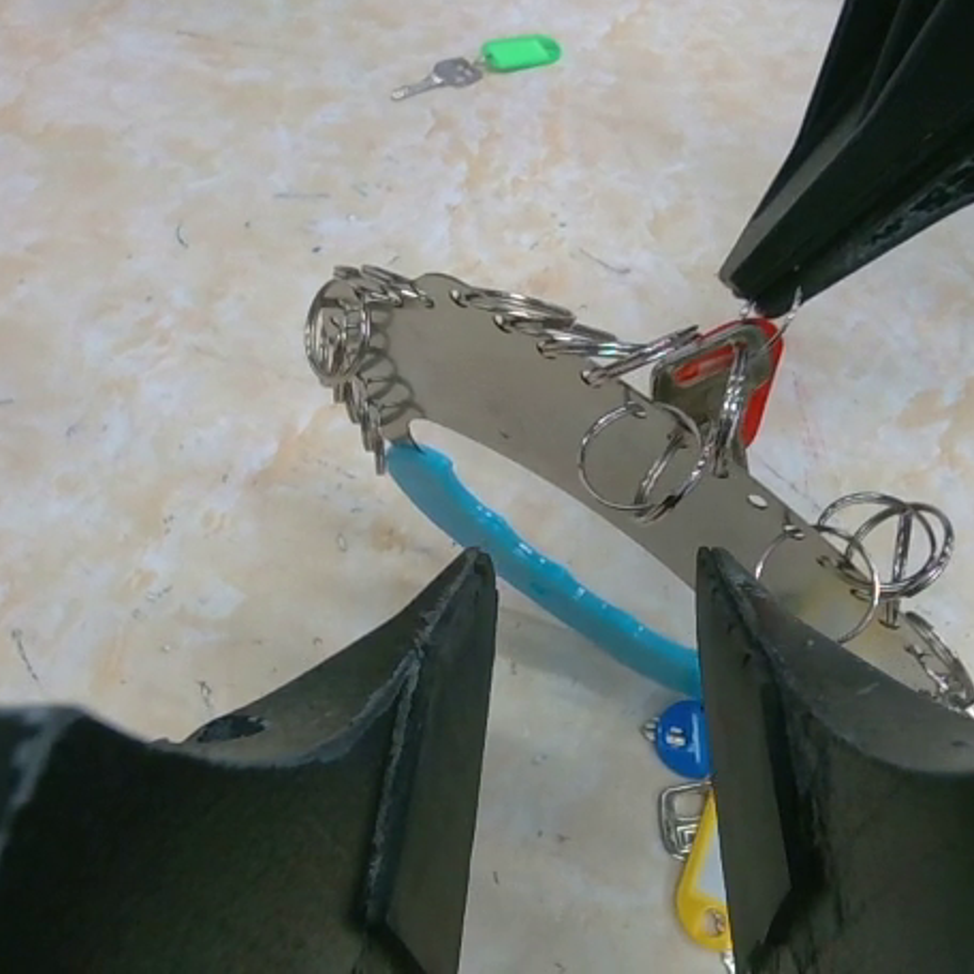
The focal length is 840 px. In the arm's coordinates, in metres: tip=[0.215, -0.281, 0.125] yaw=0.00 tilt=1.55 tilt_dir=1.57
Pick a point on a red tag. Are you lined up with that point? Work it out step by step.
Red tag: pixel (705, 366)
Going straight down, the gripper lands at: (583, 778)
Gap right in the picture ≈ 0.018 m
Gap up in the picture ≈ 0.028 m
Picture right, in the arm's axes = (cos(yaw), sin(yaw)) = (cos(0.00), sin(0.00)) = (1.000, 0.000)
Picture up, in the arm's axes = (-sin(yaw), cos(yaw)) = (0.000, 1.000)
Move = gap right × picture right + gap up × picture up = 0.018 × (1.000, 0.000) + 0.028 × (0.000, 1.000) = (0.018, 0.028) m
Goal = tip + move = (0.215, -0.281) + (0.018, 0.028) = (0.233, -0.253) m
Length of the move = √(0.018² + 0.028²) = 0.033 m
Lined up (within 0.02 m)? 0.033 ≥ 0.02, so no
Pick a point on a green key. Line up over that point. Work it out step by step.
Green key: pixel (535, 50)
Going straight down, the gripper lands at: (583, 778)
Gap right in the picture ≈ -0.034 m
Gap up in the picture ≈ 0.394 m
Picture right, in the arm's axes = (cos(yaw), sin(yaw)) = (cos(0.00), sin(0.00)) = (1.000, 0.000)
Picture up, in the arm's axes = (-sin(yaw), cos(yaw)) = (0.000, 1.000)
Move = gap right × picture right + gap up × picture up = -0.034 × (1.000, 0.000) + 0.394 × (0.000, 1.000) = (-0.034, 0.394) m
Goal = tip + move = (0.215, -0.281) + (-0.034, 0.394) = (0.181, 0.113) m
Length of the move = √((-0.034)² + 0.394²) = 0.395 m
Already lined up (within 0.02 m)? 0.395 ≥ 0.02, so no
